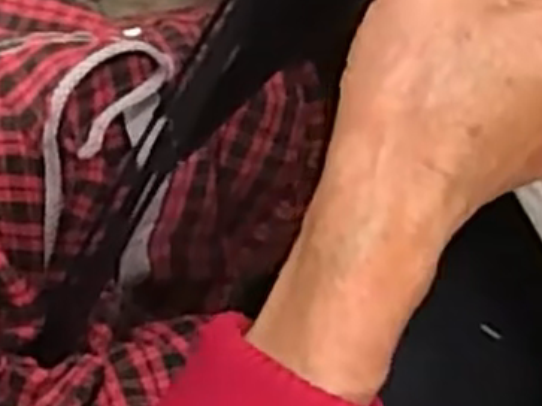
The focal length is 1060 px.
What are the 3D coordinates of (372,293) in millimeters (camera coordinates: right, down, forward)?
(26, 23, 272)

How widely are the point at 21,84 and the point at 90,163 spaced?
5.4 centimetres

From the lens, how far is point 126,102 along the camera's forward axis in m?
0.560

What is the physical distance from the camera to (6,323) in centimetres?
51.8

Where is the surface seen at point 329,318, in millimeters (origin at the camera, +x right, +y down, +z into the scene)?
(15, 30, 273)

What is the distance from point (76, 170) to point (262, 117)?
117mm

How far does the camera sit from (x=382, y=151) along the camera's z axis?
27.7 cm

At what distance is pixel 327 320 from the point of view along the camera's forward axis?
273mm

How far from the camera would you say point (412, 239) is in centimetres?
27.6

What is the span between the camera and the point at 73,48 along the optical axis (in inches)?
21.31

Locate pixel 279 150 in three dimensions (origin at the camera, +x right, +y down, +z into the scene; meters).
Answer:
(0.005, -0.031, 0.626)

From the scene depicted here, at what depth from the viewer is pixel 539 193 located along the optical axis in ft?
1.380

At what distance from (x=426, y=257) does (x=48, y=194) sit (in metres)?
0.301

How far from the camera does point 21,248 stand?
532mm

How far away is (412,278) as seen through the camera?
10.86 inches
